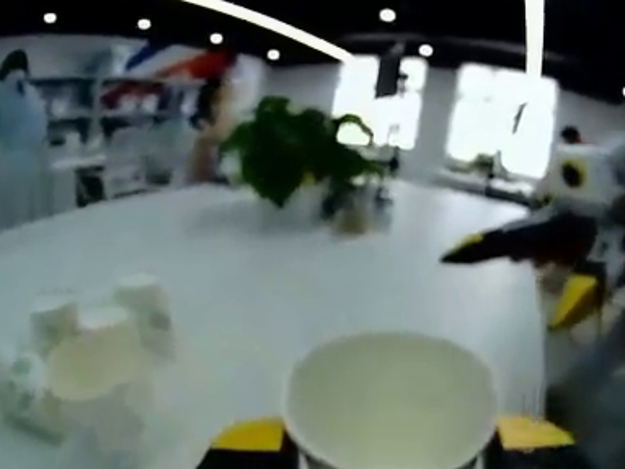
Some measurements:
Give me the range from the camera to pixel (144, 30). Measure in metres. 4.184
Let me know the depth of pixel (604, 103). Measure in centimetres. 349.9
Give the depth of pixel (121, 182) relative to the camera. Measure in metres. 2.345
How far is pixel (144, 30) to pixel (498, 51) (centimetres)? 519.0
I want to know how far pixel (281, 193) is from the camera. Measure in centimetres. 77.2
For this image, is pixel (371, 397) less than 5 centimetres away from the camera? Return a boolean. False
